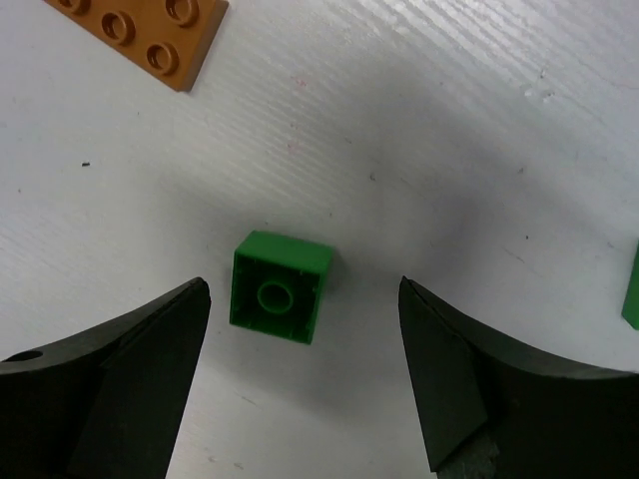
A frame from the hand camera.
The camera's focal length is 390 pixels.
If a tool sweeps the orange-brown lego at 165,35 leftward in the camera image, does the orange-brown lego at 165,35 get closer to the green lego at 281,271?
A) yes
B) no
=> B
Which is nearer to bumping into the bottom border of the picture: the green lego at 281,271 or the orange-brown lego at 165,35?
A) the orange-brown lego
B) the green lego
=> B
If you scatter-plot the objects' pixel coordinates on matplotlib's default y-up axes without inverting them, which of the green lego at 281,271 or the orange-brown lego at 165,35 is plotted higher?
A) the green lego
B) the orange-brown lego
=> A
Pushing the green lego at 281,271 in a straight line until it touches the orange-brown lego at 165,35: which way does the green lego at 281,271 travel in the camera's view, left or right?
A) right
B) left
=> B
